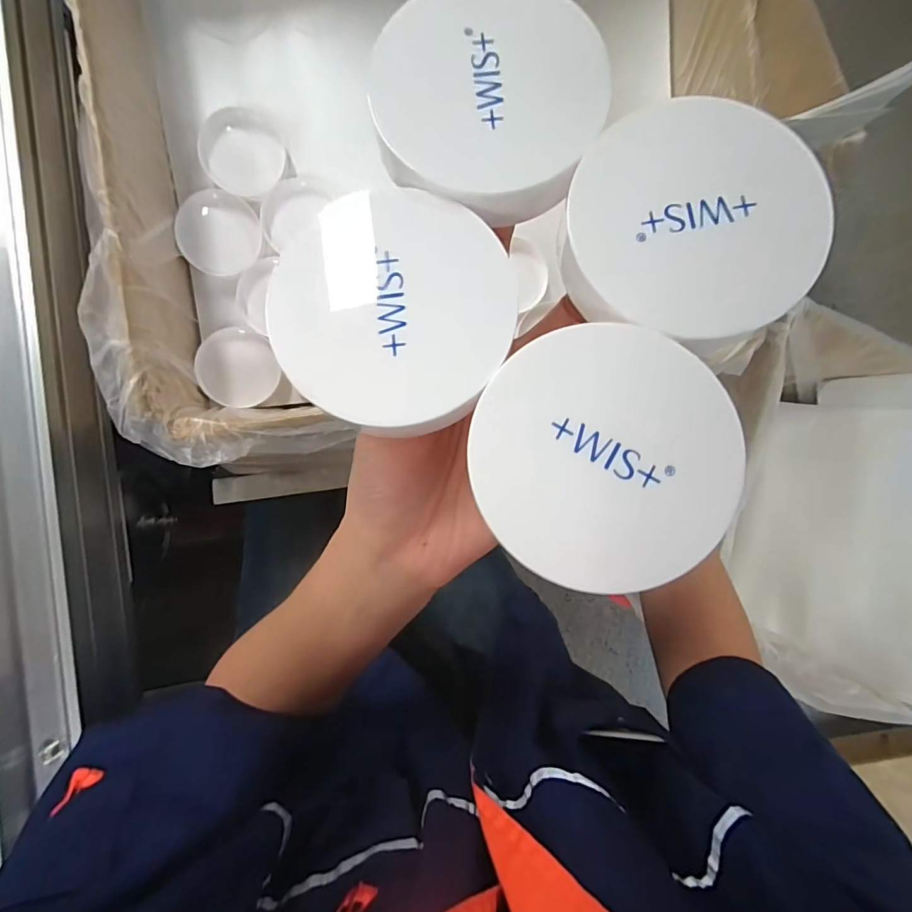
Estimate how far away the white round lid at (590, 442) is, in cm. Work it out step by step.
Edges: (467, 458), (746, 458)
Actual size: about 8.0 cm
Size in the image = 746 - 467 = 279 px
Focal length: about 460 px
Distance = focal length * actual size / size in the image = 460 * 8.0 / 279 = 13.2 cm
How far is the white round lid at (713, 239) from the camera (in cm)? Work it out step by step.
Edges: (564, 224), (833, 224)
Actual size: about 8.1 cm
Size in the image = 833 - 564 = 269 px
Distance = focal length * actual size / size in the image = 460 * 8.1 / 269 = 13.9 cm
